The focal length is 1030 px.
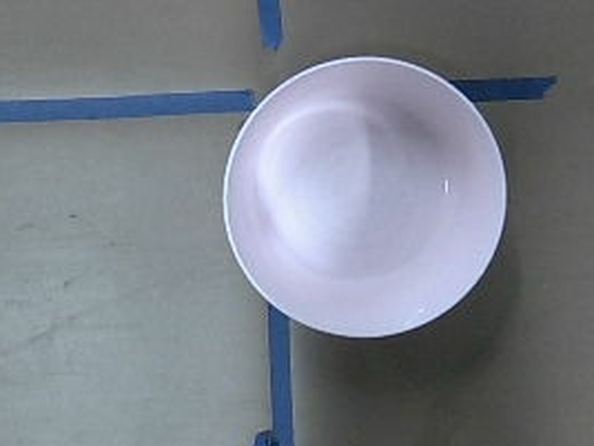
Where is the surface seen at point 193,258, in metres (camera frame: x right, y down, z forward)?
(-0.049, 0.017, 0.486)

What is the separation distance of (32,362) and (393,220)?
0.187 meters

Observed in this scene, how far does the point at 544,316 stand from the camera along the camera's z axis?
494 mm

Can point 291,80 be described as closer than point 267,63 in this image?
Yes

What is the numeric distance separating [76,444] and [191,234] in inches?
4.72

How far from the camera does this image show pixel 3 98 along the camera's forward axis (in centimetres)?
47.2

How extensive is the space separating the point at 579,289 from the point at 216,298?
0.562 feet

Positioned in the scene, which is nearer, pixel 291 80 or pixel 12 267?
pixel 291 80

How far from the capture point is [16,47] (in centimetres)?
46.8

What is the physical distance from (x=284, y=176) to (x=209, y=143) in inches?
1.52

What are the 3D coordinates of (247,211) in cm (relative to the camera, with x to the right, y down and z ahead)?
(-2.3, -0.5, 46.7)

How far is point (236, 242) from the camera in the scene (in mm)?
443

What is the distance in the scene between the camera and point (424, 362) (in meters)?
0.496

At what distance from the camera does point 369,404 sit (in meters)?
0.499

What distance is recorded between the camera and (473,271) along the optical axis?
0.442 m

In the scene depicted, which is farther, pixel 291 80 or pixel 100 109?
pixel 100 109

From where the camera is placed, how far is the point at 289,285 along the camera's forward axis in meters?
0.464

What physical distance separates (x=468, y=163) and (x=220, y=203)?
0.116 m

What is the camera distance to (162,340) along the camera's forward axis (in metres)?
0.492

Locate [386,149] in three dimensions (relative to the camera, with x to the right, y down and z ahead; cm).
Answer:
(4.1, -3.4, 47.6)

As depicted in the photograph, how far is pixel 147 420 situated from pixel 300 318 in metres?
0.107
